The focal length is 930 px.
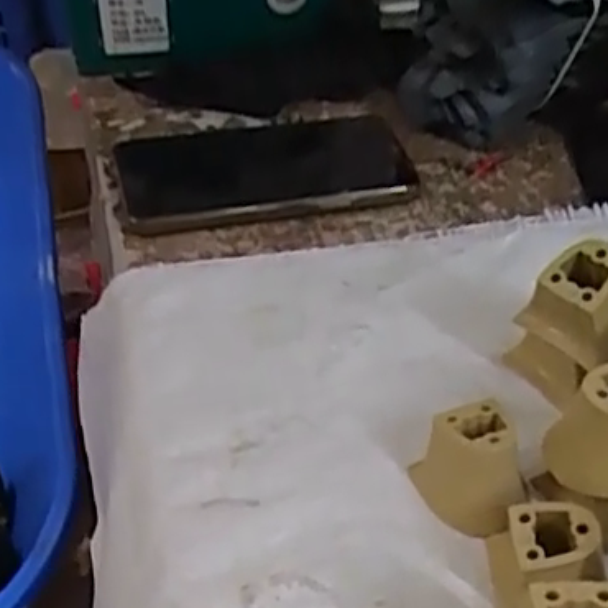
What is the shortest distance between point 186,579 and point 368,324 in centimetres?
16.5

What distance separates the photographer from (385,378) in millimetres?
433

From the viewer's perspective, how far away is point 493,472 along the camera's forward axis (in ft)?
1.178

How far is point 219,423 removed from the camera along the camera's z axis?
0.403m

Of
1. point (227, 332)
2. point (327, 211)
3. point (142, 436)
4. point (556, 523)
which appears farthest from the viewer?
point (327, 211)

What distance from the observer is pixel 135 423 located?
0.407 meters

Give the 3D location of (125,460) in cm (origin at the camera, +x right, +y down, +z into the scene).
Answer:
(-7.7, 6.9, 39.7)

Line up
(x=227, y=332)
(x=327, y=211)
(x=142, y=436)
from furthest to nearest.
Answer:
(x=327, y=211) > (x=227, y=332) > (x=142, y=436)

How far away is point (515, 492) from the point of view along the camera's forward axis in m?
0.361

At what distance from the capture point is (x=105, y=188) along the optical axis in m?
0.540

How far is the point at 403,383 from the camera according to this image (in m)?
0.431

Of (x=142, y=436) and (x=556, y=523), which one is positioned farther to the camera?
(x=142, y=436)

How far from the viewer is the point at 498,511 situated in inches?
14.31

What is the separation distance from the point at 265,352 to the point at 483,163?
209 millimetres

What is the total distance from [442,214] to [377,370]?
137 mm

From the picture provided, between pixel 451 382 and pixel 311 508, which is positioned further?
pixel 451 382

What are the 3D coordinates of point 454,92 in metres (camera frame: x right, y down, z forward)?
(0.087, -0.119, 0.562)

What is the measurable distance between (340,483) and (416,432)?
45mm

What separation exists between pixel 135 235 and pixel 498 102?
22.8 cm

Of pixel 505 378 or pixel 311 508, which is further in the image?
pixel 505 378

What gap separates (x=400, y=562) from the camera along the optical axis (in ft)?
1.169

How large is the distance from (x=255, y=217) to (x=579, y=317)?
19.4cm

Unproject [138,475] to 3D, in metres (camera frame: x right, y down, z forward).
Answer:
(-0.071, 0.074, 0.390)
